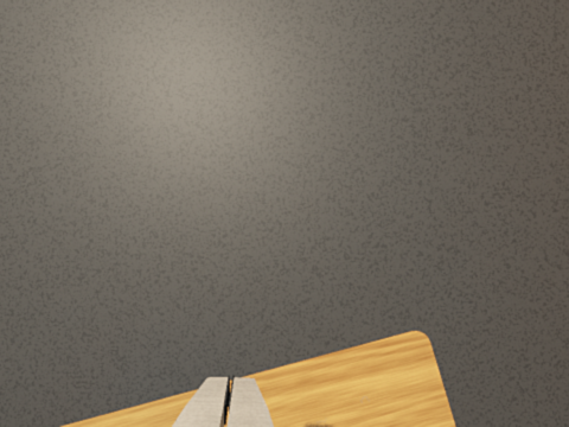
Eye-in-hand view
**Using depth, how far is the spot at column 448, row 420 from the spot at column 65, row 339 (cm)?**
Around 22.8 cm, point to point.

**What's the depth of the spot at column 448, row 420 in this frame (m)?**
The spot at column 448, row 420 sits about 0.255 m away.

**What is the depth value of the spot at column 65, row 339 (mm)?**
Looks like 260 mm.

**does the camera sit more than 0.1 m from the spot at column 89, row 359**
Yes

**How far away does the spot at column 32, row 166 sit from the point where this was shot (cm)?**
About 26.6 cm.

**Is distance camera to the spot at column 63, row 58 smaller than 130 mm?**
No

